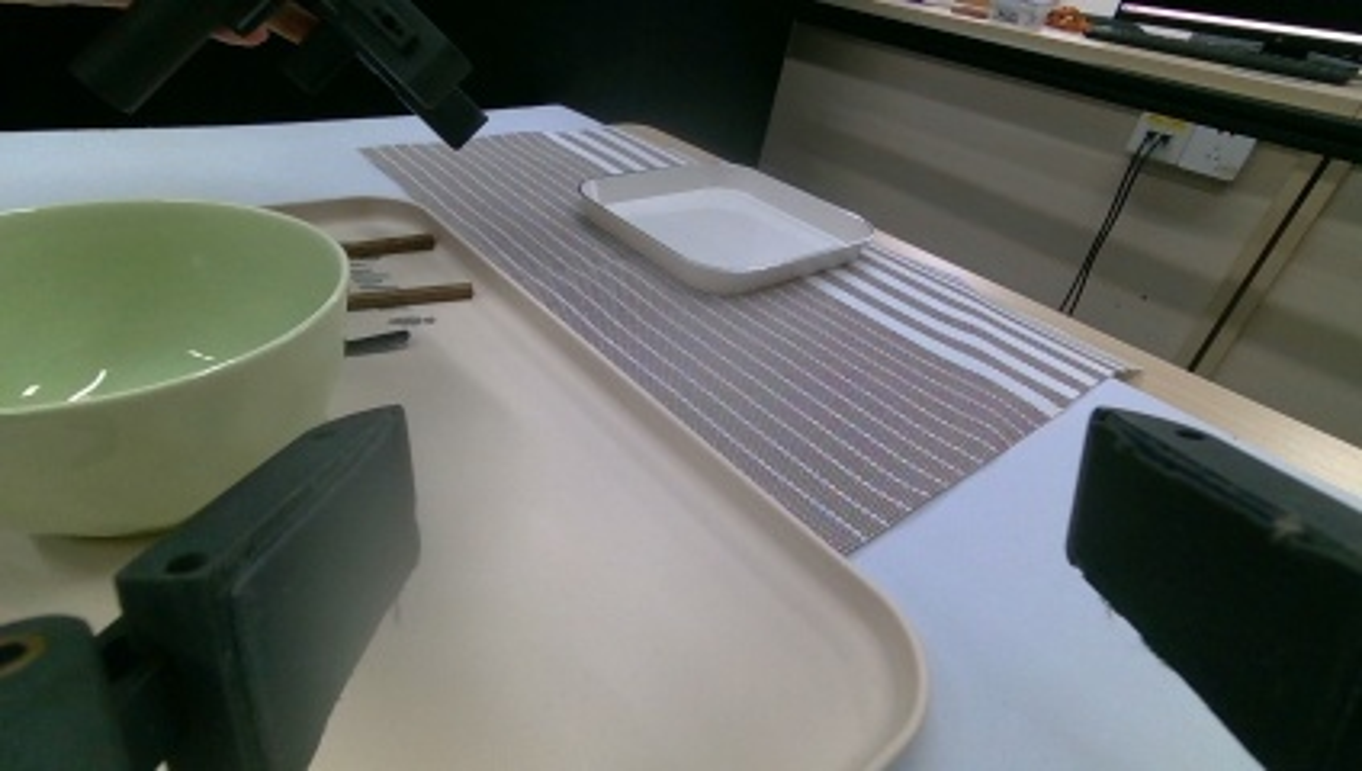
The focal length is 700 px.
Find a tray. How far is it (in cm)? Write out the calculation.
Location: (734, 232)
Opposite edges: (608, 229), (872, 229)
Span in pixels = 872 - 608 = 264 px
Physical span: about 17.4 cm
Distance from the camera = focal length * physical span / span in pixels = 700 * 17.4 / 264 = 46.1 cm
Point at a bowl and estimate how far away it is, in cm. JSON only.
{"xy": [171, 297], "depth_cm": 24.9}
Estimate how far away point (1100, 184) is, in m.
1.25
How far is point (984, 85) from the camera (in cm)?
131.9
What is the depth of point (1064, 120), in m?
1.25
